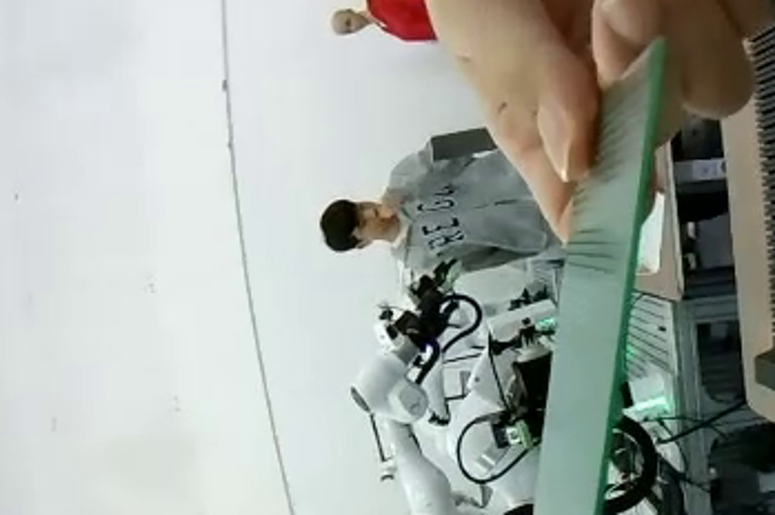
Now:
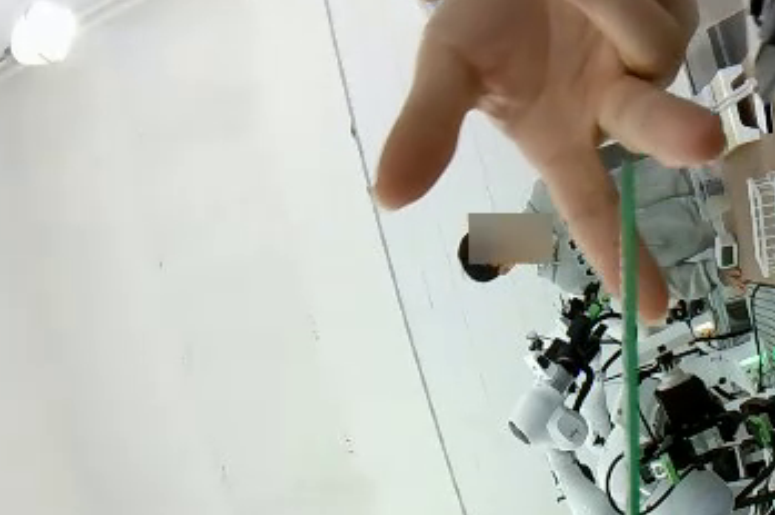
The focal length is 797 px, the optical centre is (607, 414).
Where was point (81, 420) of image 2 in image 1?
out of view
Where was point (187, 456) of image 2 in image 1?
[18, 398]
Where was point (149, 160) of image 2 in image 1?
[22, 88]
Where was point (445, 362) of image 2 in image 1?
[283, 330]
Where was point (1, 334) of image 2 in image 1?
out of view
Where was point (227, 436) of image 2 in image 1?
[60, 382]
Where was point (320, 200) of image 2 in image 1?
[182, 151]
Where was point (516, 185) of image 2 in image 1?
[377, 160]
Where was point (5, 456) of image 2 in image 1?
out of view
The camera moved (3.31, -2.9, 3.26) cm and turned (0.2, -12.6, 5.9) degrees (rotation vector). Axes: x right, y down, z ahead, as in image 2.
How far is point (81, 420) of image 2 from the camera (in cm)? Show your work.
In image 1: out of view, so can't triangulate
Depth by eye ≈ 461.2 cm
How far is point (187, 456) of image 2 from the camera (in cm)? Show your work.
In image 1: (18, 398)
Lens distortion: too large to triangulate
Depth by eye ≈ 481.8 cm
